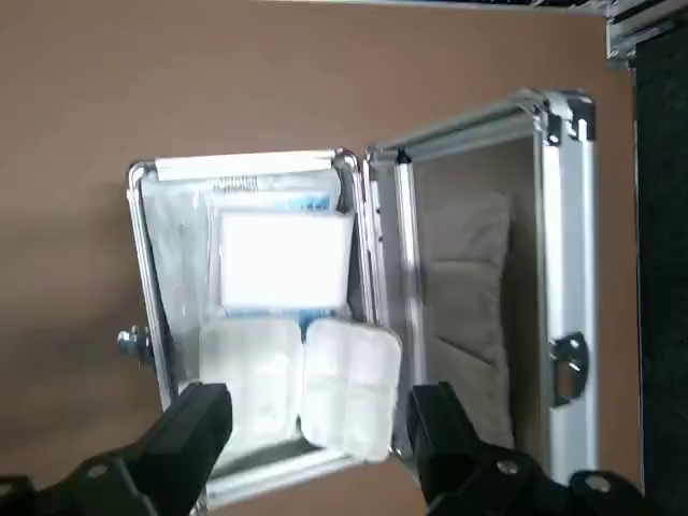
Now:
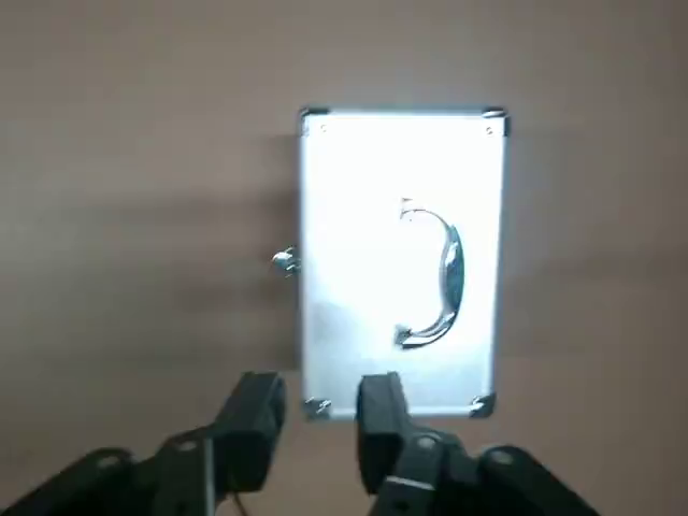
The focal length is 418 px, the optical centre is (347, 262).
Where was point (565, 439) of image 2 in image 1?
hidden
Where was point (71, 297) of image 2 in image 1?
out of view
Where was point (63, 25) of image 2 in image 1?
out of view
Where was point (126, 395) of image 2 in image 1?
out of view
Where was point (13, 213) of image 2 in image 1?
out of view
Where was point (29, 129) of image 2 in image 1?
out of view
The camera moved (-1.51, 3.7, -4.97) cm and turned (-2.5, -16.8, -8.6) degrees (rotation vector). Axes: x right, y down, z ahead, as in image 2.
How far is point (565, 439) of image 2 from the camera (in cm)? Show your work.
In image 1: hidden, so can't triangulate
Depth by eye ≈ 51.8 cm
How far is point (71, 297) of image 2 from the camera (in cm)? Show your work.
In image 1: out of view, so can't triangulate
Depth by eye ≈ 46.3 cm
